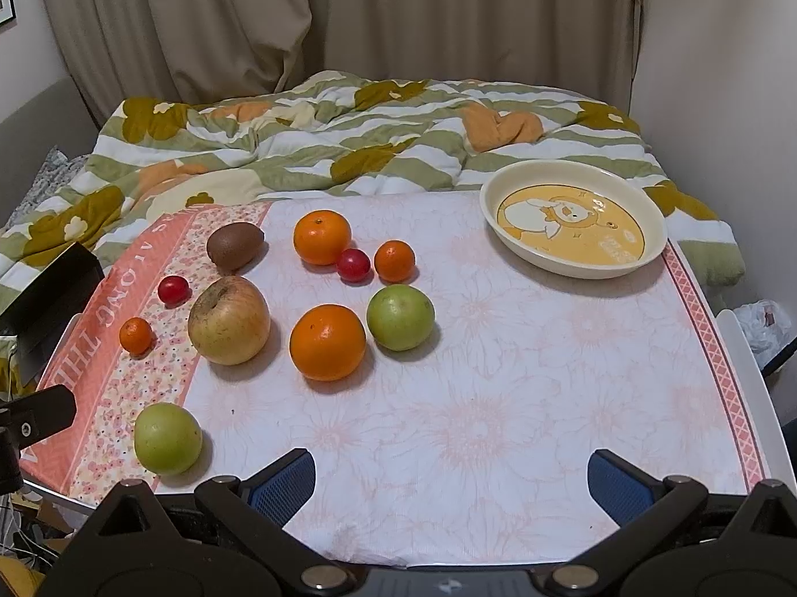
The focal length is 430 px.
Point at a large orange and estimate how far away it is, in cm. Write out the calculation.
Position in the image: (328, 336)
Edges: (327, 304), (327, 381)
Apparent span = 381 - 304 = 77 px
Real span ≈ 5.6 cm
Distance = focal length * real span / apparent span = 430 * 5.6 / 77 = 31.3 cm
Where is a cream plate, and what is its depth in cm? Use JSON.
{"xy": [574, 219], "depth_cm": 44.3}
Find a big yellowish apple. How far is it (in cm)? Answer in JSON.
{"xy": [229, 318], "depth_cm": 29.4}
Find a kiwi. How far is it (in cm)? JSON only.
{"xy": [233, 246], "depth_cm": 38.7}
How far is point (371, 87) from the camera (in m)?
1.141
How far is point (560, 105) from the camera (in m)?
1.051
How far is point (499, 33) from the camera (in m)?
1.179
